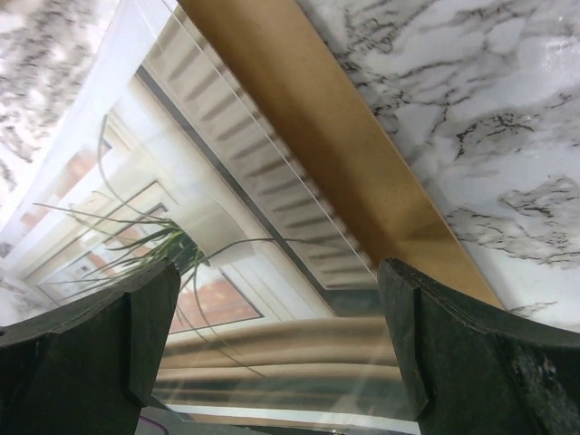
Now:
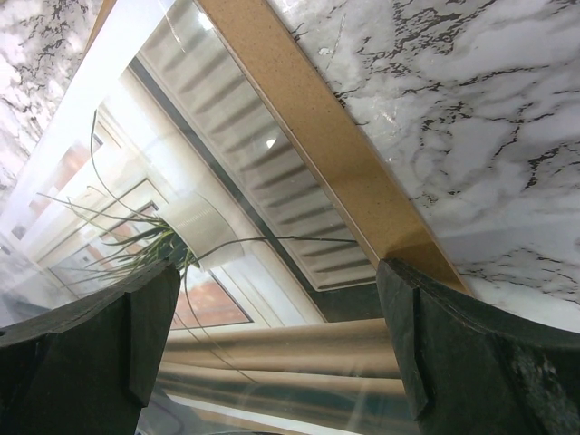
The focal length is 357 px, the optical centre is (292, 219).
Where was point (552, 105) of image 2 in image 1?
[468, 90]
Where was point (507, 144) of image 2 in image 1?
[440, 123]
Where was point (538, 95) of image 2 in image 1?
[457, 83]
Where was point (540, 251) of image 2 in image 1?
[473, 209]
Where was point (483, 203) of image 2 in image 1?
[426, 173]
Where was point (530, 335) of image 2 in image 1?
on the gripper
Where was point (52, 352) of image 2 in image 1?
on the gripper
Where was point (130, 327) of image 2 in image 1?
on the gripper
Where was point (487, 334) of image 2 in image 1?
on the gripper
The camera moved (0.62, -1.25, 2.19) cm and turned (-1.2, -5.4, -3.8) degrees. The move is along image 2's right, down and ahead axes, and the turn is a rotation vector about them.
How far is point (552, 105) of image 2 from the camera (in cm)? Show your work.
In image 1: (468, 90)
Lens distortion: small
Without the rotation = (468, 90) rotated by (1.2, 5.4, 3.8) degrees = (523, 88)
Parallax in x = 523 - 552 = -29 px
Pixels from centre = 523 - 292 = 231 px
Depth = (focal length * move right - pixels from centre * move ahead) / parallax = (357 * 0.62 - 231 * 2.19) / (-29) = (221.34 - 505.89) / (-29) = -284.55 / (-29) = 9.8 cm
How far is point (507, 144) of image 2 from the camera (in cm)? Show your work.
In image 1: (440, 123)
Lens distortion: small
Without the rotation = (440, 123) rotated by (1.2, 5.4, 3.8) degrees = (489, 122)
Parallax in y = 122 - 144 = -22 px
Pixels from centre = 122 - 219 = -97 px
Depth = (focal length * move down - pixels from centre * move ahead) / parallax = (357 * (-1.25) - (-97) * 2.19) / (-22) = (-446.25 - (-212.43)) / (-22) = -233.82 / (-22) = 10.6 cm
